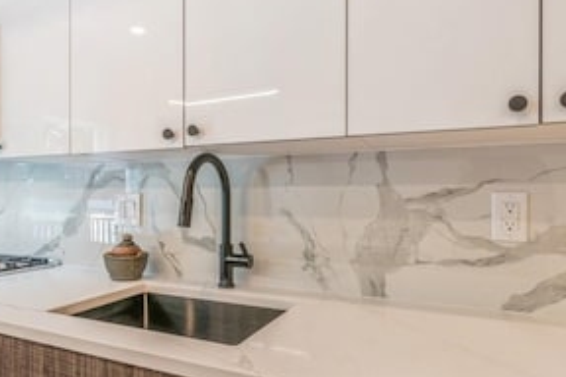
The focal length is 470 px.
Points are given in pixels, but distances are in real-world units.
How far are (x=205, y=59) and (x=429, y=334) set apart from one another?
841mm

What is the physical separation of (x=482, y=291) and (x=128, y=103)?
107 centimetres

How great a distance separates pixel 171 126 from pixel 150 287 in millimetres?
577

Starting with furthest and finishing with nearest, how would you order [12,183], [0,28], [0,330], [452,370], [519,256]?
[12,183]
[0,28]
[519,256]
[0,330]
[452,370]

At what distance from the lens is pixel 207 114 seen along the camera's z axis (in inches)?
47.6

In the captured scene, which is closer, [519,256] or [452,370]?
[452,370]

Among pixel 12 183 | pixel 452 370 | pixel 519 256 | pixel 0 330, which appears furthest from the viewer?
pixel 12 183

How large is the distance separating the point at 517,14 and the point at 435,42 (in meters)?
0.14

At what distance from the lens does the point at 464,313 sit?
1244 millimetres

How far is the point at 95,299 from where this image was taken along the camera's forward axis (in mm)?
1304

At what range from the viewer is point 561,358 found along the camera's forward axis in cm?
93

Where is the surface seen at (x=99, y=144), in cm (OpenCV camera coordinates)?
(-56, -13, 136)

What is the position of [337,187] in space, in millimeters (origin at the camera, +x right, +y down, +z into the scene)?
(145, 0, 1416)

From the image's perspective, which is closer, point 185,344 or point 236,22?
point 185,344

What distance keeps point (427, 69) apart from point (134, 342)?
31.9 inches

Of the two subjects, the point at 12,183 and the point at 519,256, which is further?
the point at 12,183

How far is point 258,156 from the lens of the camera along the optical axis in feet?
4.91

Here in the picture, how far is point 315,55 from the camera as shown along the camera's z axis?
111 cm

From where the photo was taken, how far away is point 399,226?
53.1 inches

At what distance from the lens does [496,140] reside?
1196 millimetres

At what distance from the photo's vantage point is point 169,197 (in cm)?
164

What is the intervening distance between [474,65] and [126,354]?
88 centimetres

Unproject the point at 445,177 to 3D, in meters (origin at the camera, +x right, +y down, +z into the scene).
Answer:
(0.41, -0.03, 1.32)
